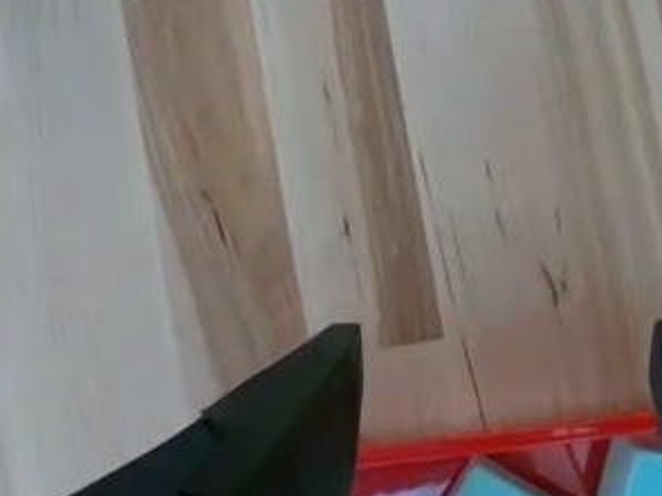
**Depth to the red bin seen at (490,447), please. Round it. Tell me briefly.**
Around 0.22 meters.

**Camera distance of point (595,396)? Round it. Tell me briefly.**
I'd estimate 0.22 meters.

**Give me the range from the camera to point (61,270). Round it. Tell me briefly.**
I'd say 0.26 meters.

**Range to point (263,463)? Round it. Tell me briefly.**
Somewhere near 0.07 meters.

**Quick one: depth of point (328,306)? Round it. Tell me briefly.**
Maybe 0.24 meters.

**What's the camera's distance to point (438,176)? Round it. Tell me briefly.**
It's roughly 0.23 meters from the lens.

